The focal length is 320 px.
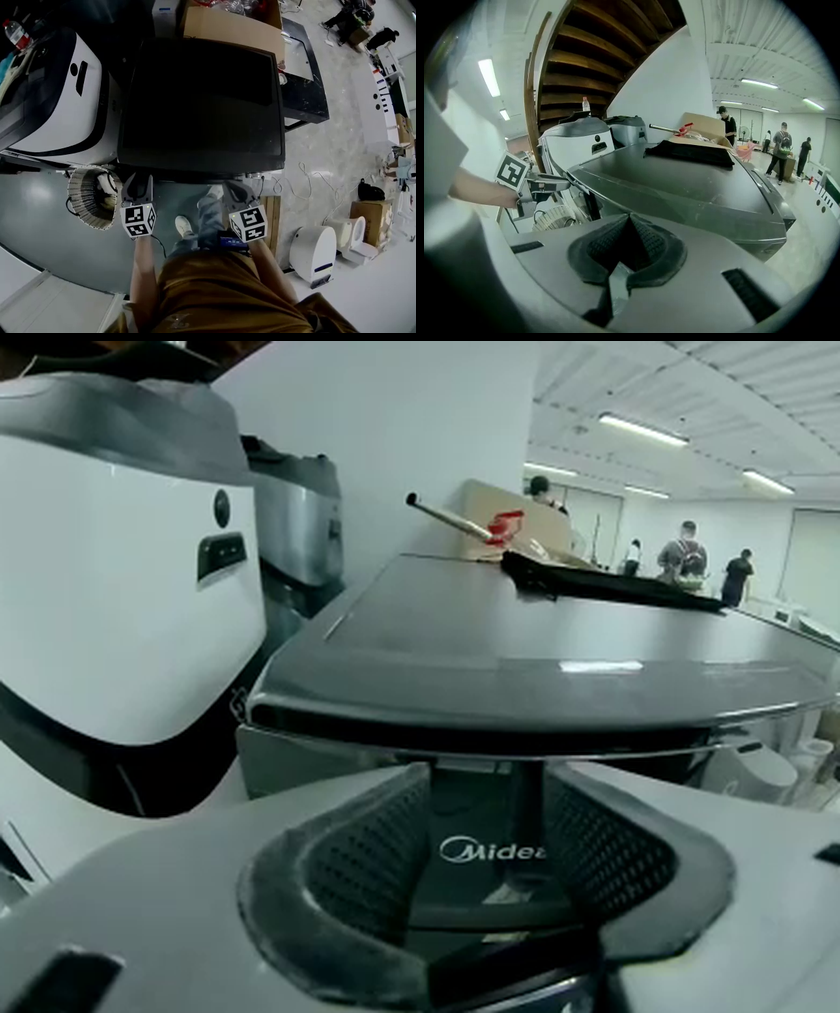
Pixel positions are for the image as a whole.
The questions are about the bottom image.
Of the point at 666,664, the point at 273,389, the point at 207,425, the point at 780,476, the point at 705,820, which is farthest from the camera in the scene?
the point at 780,476

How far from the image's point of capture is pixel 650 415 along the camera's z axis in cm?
211.8

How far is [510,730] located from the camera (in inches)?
4.78

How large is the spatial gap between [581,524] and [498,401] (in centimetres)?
390.5

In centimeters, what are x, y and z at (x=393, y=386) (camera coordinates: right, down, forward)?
(-17.2, -121.7, 106.2)

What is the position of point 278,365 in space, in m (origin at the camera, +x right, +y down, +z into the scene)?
(-0.694, -1.267, 0.982)

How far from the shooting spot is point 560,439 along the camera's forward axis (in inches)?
127.66

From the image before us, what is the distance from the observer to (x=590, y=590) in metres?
0.37

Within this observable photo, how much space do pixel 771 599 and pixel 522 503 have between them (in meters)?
5.13

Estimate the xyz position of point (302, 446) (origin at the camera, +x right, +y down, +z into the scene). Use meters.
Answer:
(-0.558, -0.952, 1.177)

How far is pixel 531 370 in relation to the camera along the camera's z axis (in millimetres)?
1031

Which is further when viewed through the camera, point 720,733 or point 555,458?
point 555,458

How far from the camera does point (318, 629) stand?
0.19m

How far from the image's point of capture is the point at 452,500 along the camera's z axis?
1.33 metres

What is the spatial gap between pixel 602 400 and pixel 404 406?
2.68 metres

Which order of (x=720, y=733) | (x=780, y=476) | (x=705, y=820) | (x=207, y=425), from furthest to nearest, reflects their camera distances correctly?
(x=780, y=476) → (x=207, y=425) → (x=720, y=733) → (x=705, y=820)

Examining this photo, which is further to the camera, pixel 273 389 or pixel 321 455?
pixel 273 389

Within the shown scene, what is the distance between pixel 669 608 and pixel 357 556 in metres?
1.34

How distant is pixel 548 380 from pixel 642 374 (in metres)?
0.92

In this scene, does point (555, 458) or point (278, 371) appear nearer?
point (278, 371)

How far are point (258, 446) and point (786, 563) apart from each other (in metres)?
6.39

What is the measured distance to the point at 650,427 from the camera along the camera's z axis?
7.467 feet

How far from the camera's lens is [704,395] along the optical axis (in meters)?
1.44
